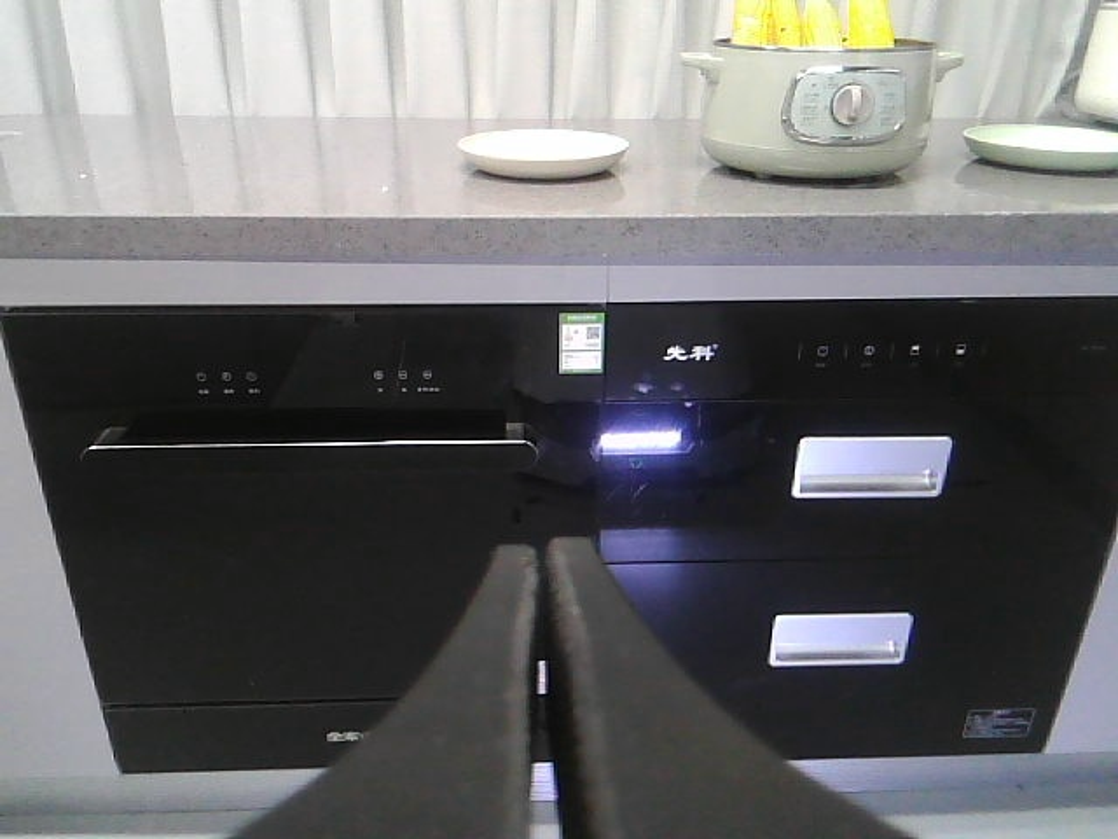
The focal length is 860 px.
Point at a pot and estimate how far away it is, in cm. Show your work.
Position in the image: (793, 112)
Endpoints: (704, 107), (931, 109)
Size in pixels = sqrt((931 - 704)^2 + (109 - 107)^2) = 227 px
True size ≈ 22.9 cm
Distance from the camera = focal length * true size / size in pixels = 860 * 22.9 / 227 = 86.8 cm
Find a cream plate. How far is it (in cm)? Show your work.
Position in the image: (537, 161)
Endpoints: (465, 154), (622, 154)
Size in pixels = 622 - 465 = 157 px
True size ≈ 17.1 cm
Distance from the camera = focal length * true size / size in pixels = 860 * 17.1 / 157 = 93.7 cm
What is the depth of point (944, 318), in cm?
86.1
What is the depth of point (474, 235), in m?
0.81
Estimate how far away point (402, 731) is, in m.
0.07
